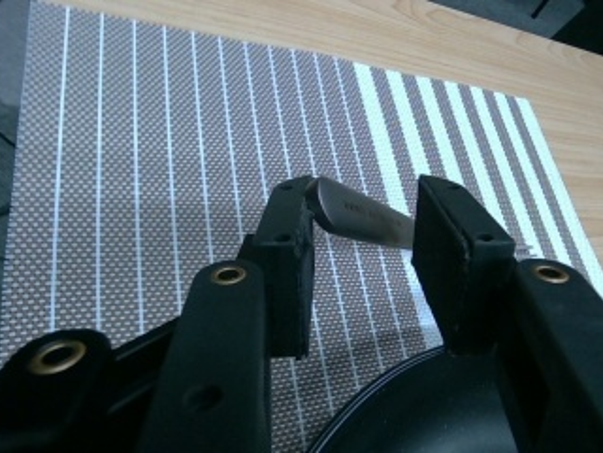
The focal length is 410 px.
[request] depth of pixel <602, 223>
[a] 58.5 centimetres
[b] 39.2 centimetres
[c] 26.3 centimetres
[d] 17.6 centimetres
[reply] c
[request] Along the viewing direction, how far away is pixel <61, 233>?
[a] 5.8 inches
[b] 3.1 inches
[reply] a
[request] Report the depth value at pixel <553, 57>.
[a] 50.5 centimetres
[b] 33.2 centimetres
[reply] b
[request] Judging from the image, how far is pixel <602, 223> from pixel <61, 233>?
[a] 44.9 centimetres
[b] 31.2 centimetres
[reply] b
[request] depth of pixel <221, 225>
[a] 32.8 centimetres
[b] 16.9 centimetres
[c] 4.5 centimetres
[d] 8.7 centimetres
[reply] b
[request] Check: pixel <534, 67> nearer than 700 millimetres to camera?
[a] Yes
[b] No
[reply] a
